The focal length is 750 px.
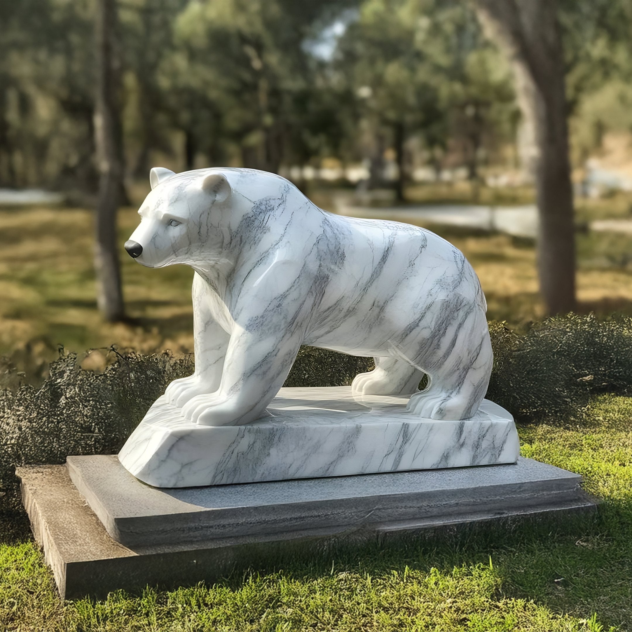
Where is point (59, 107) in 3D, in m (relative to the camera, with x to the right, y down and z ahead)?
(-2.67, -2.16, 7.75)

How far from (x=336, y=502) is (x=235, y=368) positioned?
2.40 ft

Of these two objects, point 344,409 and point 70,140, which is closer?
point 344,409

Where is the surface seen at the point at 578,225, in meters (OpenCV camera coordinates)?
(3.07, -1.06, 8.72)

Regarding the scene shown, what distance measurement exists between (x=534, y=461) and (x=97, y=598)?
2394mm

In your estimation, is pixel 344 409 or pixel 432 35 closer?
pixel 344 409

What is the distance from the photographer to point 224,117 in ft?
27.3

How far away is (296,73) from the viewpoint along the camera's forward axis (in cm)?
855

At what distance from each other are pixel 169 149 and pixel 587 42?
510 cm

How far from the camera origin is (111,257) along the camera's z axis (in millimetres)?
7637

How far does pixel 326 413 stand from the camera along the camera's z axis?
373 centimetres

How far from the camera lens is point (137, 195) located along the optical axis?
25.8ft

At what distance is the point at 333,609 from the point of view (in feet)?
9.41

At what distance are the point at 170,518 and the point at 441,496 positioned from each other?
4.21 feet

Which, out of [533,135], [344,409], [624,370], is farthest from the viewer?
[533,135]

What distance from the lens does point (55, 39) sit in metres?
7.70

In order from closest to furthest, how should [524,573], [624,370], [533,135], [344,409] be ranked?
[524,573]
[344,409]
[624,370]
[533,135]

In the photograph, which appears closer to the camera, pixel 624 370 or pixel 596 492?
pixel 596 492

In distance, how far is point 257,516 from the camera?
3.12 meters

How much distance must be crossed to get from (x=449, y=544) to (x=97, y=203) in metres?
5.54

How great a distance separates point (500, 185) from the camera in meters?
8.71

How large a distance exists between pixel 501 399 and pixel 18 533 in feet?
13.4

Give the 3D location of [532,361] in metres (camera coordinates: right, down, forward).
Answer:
(1.94, 0.40, 6.66)
